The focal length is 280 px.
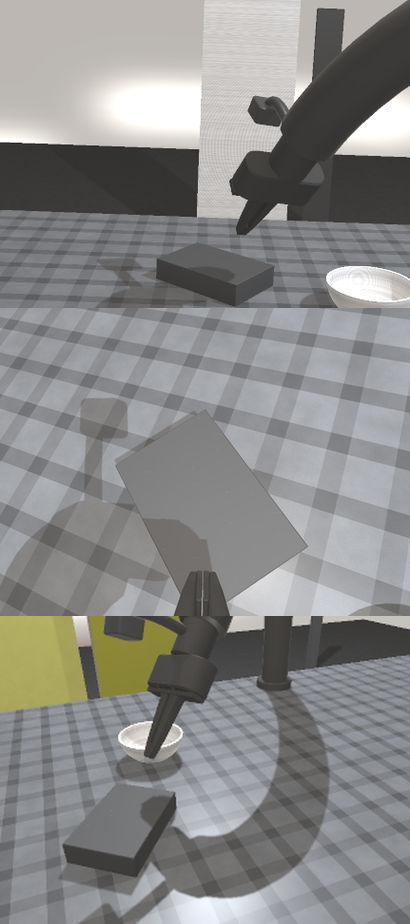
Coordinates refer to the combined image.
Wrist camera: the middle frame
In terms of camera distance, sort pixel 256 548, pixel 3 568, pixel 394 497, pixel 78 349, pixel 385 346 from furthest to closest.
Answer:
pixel 78 349 → pixel 385 346 → pixel 3 568 → pixel 394 497 → pixel 256 548

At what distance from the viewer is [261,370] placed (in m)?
0.280

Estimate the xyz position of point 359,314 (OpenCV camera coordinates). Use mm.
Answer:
(160, -153, 287)

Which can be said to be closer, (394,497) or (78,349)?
(394,497)

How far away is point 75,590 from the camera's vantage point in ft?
0.751

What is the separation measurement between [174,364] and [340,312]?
0.601 ft

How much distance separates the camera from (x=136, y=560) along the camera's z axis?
230 millimetres

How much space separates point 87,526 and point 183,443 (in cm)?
11.4

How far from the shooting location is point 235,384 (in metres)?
0.279

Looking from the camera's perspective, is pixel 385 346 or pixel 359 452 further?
pixel 385 346

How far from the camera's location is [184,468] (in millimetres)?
221

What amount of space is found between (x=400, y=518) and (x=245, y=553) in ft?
0.406

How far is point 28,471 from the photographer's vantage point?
0.917ft

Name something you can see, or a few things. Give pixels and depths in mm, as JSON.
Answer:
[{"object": "box", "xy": [207, 508], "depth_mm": 206}]

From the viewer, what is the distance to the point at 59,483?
0.269 metres

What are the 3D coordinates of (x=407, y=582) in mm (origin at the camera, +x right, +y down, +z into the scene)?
(142, 84, 195)

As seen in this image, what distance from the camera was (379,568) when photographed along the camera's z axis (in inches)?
7.90

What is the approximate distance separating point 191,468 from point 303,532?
0.102 meters
